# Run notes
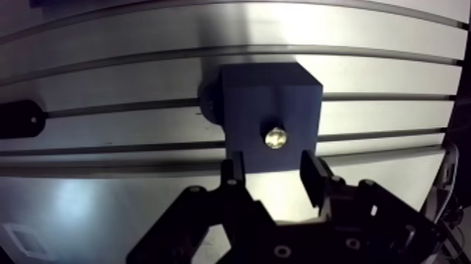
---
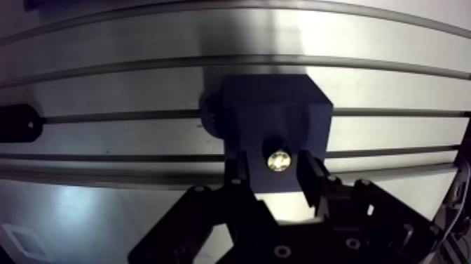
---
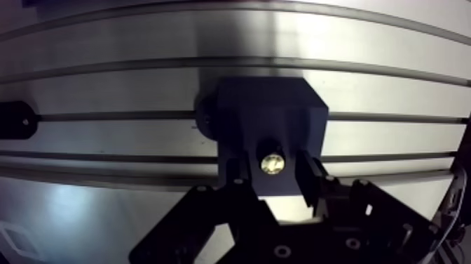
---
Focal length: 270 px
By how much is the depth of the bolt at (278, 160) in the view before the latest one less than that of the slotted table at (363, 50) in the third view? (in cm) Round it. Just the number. 4
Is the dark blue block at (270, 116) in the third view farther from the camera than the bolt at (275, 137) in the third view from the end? no
